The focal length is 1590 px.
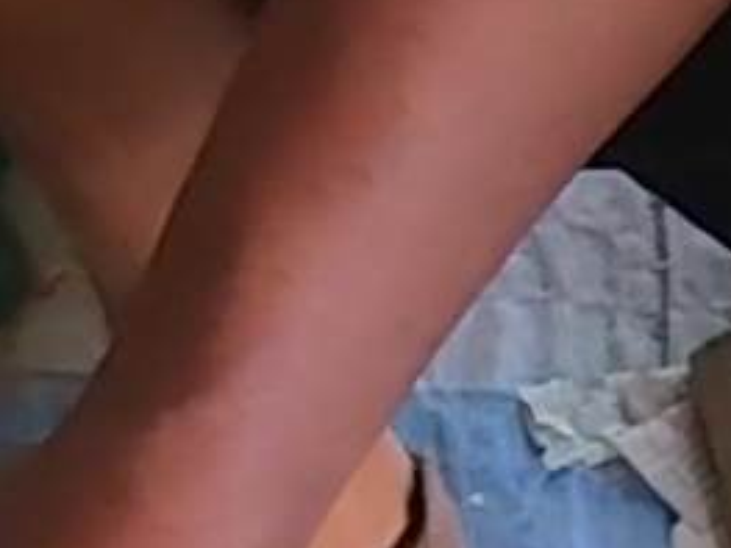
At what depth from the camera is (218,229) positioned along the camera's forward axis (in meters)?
0.281

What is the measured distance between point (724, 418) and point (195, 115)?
341mm

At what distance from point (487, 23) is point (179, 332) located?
75 mm

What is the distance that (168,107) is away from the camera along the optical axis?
0.430 meters

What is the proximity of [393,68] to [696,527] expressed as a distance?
460 mm

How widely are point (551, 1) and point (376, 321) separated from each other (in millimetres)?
62

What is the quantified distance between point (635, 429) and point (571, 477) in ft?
0.120

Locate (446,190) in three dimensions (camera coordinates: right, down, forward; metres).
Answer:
(0.014, -0.014, 0.274)

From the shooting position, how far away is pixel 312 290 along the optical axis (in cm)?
26.6

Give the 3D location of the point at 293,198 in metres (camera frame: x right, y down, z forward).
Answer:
(-0.012, -0.013, 0.269)

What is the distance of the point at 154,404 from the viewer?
26.9cm

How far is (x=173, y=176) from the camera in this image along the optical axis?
1.451 feet

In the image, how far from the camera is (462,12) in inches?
10.43

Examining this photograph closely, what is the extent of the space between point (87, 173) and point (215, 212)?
0.569ft

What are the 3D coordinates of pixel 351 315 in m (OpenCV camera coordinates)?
(-0.002, 0.007, 0.272)

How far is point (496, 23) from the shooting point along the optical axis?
26.8cm

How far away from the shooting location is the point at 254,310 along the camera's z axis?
0.873 feet

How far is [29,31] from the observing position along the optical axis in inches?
15.94
